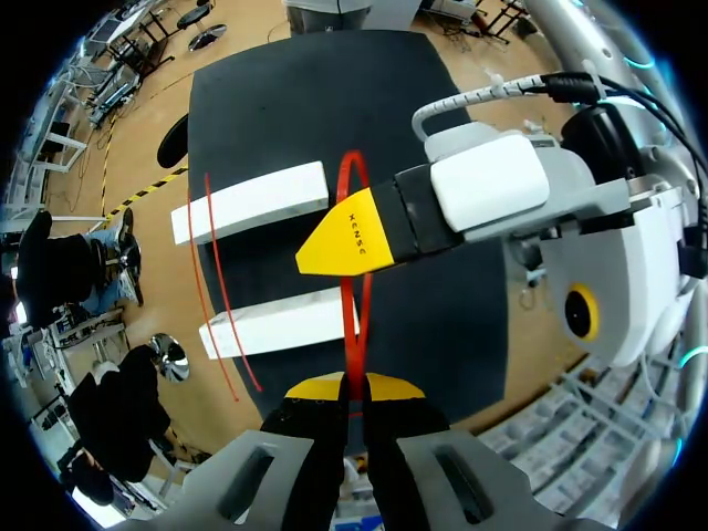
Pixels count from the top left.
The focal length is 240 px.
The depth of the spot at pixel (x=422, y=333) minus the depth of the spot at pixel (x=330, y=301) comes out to 144 millimetres.
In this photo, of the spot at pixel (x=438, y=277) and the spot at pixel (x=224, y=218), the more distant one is the spot at pixel (x=438, y=277).
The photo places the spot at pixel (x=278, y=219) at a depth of 417 millimetres.
